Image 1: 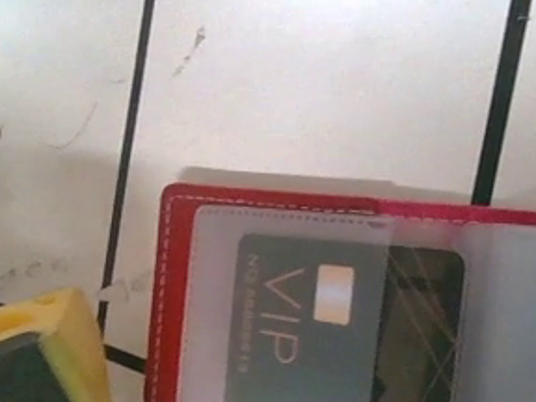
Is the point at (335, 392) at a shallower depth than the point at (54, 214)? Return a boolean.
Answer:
true
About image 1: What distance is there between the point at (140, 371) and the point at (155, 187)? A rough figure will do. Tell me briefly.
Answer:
Just about 5cm.
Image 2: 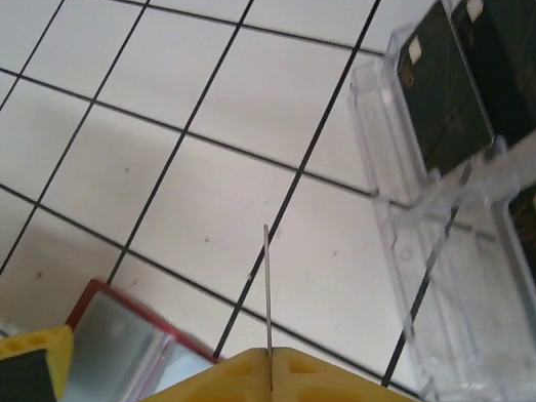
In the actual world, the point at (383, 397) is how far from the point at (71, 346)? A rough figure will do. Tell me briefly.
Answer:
I'd say 23cm.
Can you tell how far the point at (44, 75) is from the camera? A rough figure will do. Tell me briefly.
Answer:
Somewhere near 38cm.
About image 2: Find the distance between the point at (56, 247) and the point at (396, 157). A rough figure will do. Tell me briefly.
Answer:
They're about 26cm apart.
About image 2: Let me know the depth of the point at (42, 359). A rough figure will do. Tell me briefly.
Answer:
The camera is 20cm from the point at (42, 359).
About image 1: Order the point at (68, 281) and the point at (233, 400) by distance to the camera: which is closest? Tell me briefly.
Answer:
The point at (233, 400) is in front.
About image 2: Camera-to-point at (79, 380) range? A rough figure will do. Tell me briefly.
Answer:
About 27cm from the camera.
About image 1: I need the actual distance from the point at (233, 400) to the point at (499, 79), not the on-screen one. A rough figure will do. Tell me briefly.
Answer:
It comes to 9cm.
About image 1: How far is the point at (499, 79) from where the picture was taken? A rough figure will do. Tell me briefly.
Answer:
Maybe 13cm.
